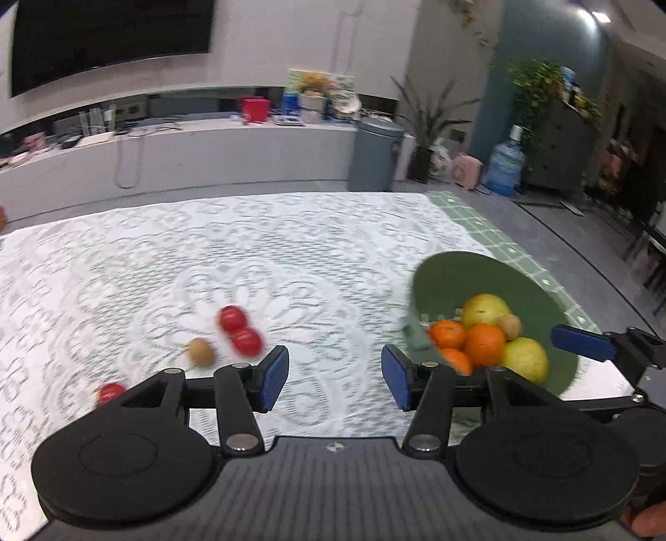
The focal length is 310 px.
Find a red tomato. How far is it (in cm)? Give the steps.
Pixel: (232, 318)
Opposite edges: (226, 306), (236, 330)
Size in pixels = sqrt((236 - 226)^2 + (330 - 306)^2) = 26 px
True size: about 2.5 cm
Distance from the camera = focal length * true size / size in pixels = 310 * 2.5 / 26 = 29.8 cm
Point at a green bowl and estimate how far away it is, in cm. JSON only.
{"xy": [447, 279], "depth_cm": 33.2}
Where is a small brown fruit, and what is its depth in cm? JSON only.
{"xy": [510, 323], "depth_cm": 27.0}
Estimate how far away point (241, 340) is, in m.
0.267
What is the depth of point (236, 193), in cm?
144.6
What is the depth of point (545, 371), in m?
0.244
